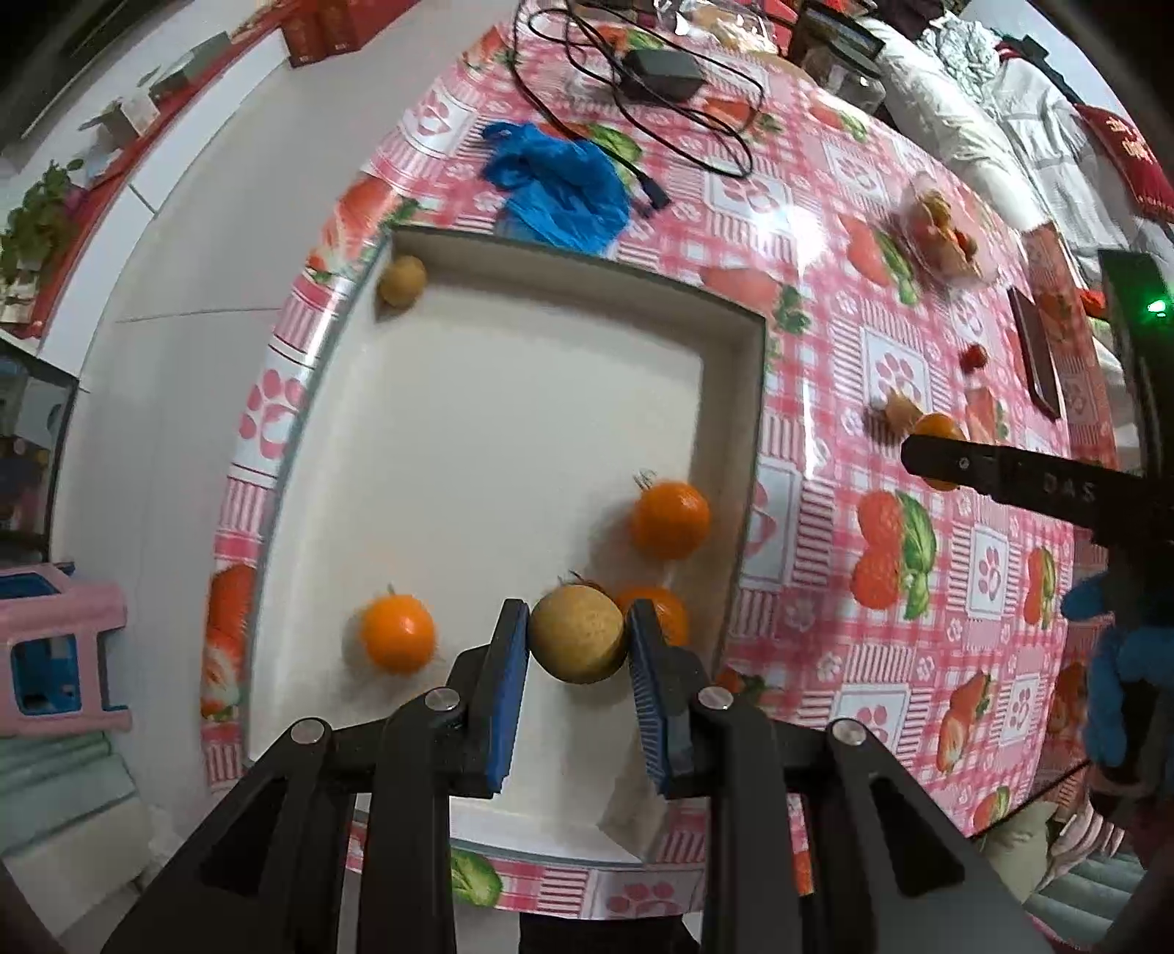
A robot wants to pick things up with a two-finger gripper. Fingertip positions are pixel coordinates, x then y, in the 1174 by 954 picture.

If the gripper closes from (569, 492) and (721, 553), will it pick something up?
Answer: No

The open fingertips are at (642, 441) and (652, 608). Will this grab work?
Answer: Yes

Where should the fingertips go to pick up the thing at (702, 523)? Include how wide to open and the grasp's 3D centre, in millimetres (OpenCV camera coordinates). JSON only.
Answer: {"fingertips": [[645, 467], [678, 581]], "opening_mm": 57, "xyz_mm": [41, 11, 211]}

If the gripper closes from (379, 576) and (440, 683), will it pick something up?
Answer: Yes

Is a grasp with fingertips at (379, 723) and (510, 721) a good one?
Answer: No

